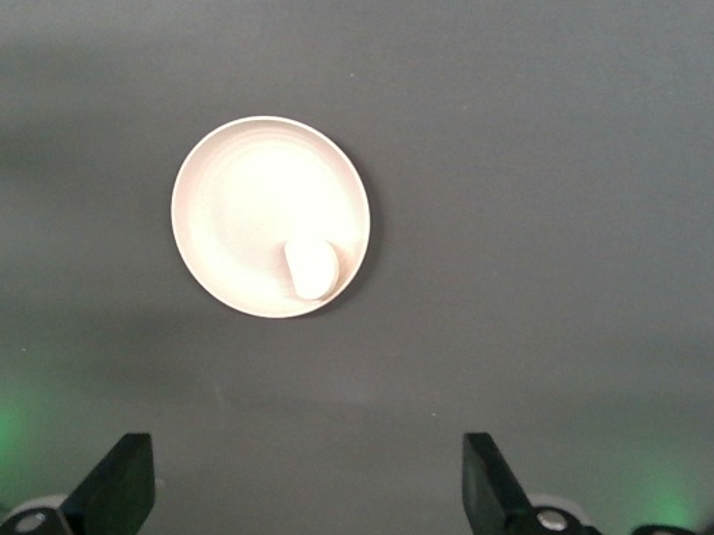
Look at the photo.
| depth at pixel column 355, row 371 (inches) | 22.0 |
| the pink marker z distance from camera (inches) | pink marker not visible |
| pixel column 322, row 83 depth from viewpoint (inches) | 19.3 |
